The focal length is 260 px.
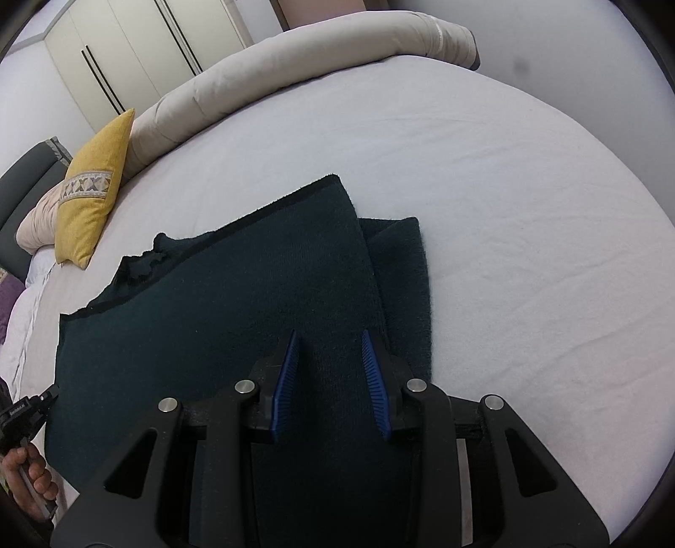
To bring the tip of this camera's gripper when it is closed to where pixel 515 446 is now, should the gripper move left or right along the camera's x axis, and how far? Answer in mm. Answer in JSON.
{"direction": "right", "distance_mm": 52}

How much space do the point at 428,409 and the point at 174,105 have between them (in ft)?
2.397

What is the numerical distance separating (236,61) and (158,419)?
2.059ft

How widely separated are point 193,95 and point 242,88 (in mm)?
129

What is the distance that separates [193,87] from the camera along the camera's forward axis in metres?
0.440

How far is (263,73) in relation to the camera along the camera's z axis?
42.6 centimetres

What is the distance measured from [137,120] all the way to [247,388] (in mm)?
786

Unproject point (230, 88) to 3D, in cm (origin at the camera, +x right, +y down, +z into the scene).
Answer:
(-22.5, -41.3, 44.4)

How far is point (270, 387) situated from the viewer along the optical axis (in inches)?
3.04

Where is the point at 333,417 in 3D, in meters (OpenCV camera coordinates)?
(0.001, 0.069, 0.111)

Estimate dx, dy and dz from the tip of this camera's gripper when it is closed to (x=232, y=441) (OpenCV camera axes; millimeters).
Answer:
(-26, 6, -77)

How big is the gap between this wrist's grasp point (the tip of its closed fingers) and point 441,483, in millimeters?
91

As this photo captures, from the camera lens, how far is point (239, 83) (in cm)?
43.8

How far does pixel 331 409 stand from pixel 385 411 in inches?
1.92

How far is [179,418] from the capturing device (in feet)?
0.194

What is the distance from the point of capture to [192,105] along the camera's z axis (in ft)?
1.517

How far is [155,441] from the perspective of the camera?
4.8 cm

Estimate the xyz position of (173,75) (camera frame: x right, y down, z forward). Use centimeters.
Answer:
(-121.7, -152.2, 128.4)

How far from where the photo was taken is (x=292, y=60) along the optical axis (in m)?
0.402

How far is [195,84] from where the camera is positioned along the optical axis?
1.430 ft
